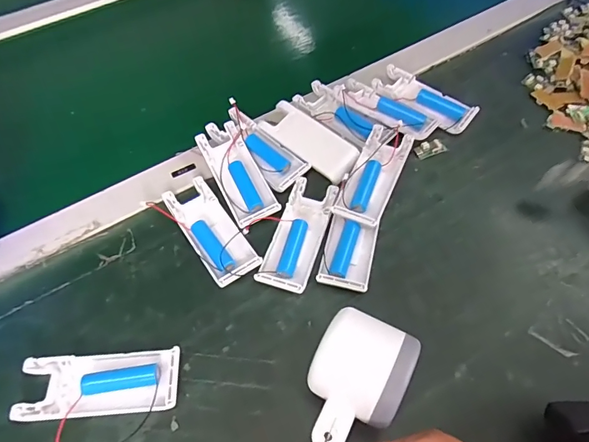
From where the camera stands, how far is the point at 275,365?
298mm

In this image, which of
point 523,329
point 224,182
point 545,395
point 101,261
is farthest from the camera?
point 224,182

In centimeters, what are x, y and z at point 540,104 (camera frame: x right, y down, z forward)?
(25.4, -12.0, 43.3)

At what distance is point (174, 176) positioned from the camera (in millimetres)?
389

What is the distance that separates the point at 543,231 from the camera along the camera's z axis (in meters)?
0.354

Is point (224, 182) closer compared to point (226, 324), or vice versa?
point (226, 324)

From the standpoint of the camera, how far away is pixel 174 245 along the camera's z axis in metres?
0.352

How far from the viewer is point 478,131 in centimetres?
41.3

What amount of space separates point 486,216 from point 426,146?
0.087m

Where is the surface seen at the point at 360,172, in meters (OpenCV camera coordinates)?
(0.057, -0.042, 0.365)

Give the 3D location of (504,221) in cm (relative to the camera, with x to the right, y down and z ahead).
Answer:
(18.0, 0.1, 36.0)

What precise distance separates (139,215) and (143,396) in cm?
15.1

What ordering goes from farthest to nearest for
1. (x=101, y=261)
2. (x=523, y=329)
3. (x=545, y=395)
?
1. (x=101, y=261)
2. (x=523, y=329)
3. (x=545, y=395)

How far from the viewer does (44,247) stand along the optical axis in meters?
0.348

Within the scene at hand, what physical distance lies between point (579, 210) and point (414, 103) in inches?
7.03

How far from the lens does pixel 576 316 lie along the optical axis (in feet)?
1.020

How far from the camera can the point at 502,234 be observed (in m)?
0.354

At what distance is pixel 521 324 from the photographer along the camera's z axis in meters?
0.309

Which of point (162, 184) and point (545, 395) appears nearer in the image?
point (545, 395)

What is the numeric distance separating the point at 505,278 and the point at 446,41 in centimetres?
30.5

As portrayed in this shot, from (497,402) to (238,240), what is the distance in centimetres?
22.1

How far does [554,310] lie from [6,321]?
41.0 cm

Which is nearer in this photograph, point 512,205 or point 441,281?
point 441,281
